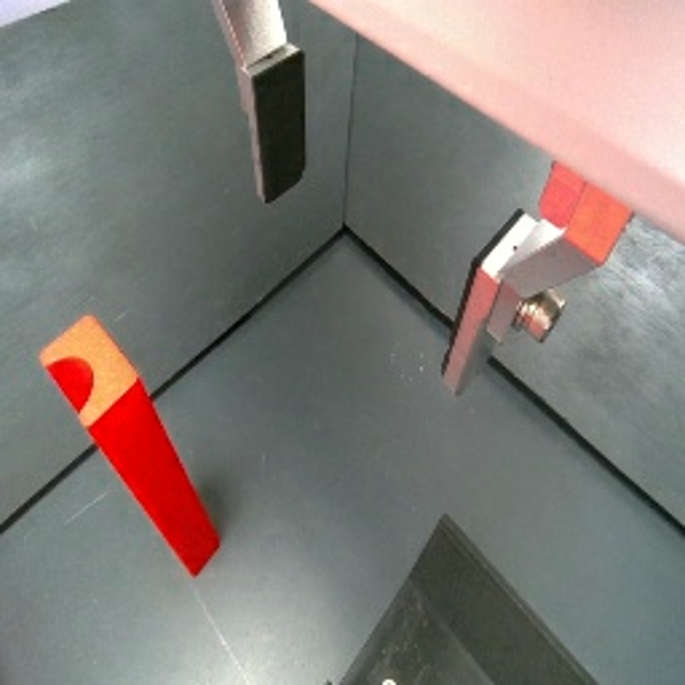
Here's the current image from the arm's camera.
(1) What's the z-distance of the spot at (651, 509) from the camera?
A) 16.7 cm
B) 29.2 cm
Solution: B
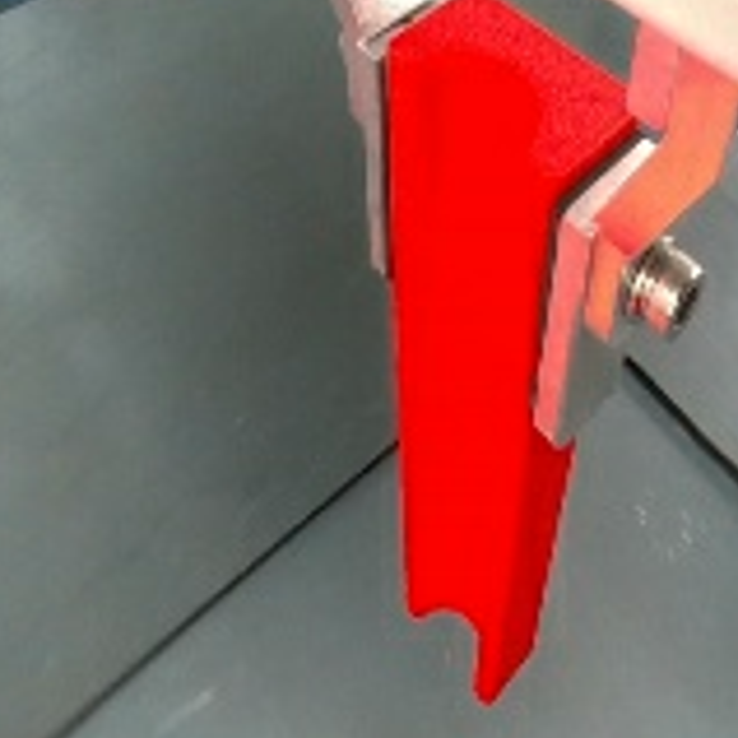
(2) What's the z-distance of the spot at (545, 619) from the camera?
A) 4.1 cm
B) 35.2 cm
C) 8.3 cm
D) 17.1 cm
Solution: B
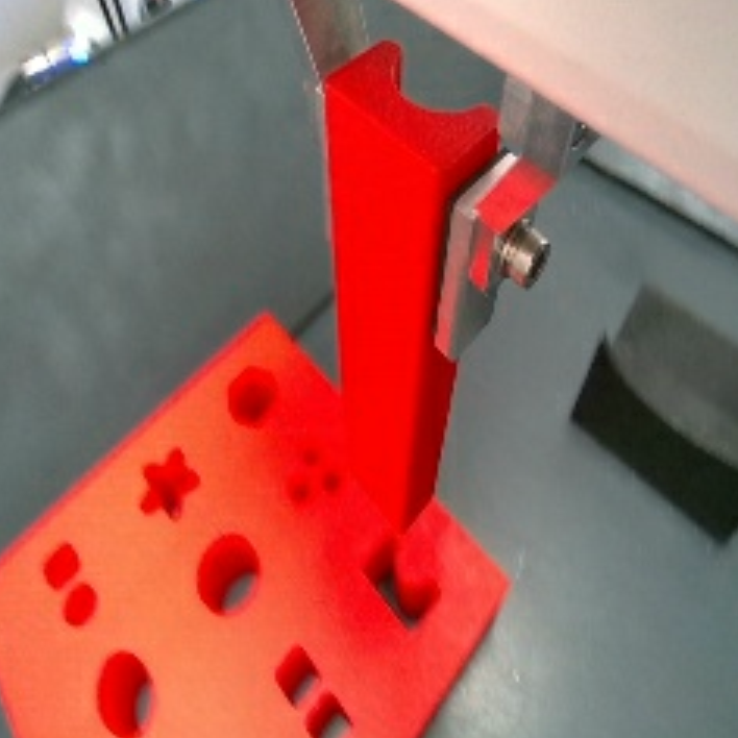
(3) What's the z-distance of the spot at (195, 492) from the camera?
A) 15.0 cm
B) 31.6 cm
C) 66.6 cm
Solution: B
